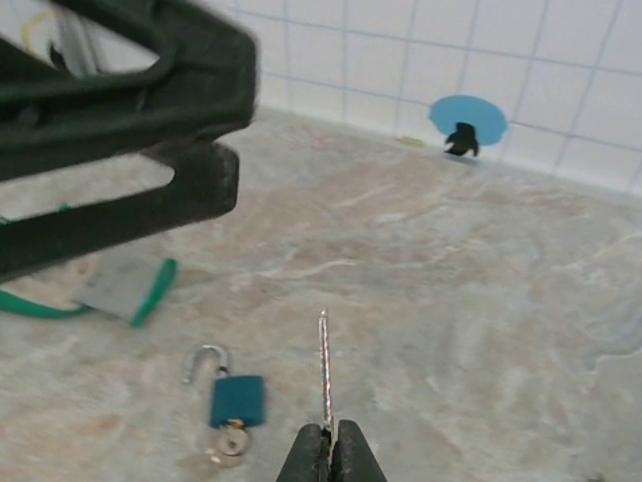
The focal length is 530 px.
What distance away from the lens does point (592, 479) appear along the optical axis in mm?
336

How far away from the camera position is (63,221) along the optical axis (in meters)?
0.11

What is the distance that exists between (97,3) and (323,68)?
2.004ft

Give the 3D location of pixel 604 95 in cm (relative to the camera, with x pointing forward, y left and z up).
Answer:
(53.5, -28.4, 14.5)

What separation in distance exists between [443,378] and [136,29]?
363 millimetres

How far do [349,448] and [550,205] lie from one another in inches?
20.64

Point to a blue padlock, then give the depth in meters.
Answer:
(238,398), 0.369 meters

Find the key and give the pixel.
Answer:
(326, 365)

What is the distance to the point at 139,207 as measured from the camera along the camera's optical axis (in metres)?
0.12

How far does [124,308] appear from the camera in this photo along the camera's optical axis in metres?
0.43

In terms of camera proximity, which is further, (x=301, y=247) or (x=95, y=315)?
(x=301, y=247)

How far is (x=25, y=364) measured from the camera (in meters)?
0.41

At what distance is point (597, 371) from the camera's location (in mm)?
397

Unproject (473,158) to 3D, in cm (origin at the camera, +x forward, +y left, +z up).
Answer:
(63.9, -18.2, 9.9)

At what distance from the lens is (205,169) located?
4.79 inches

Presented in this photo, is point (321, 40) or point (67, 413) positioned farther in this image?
point (321, 40)

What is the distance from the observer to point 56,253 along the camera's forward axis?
4.41 inches

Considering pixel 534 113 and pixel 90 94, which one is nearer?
pixel 90 94

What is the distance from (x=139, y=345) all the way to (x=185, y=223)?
0.33 meters
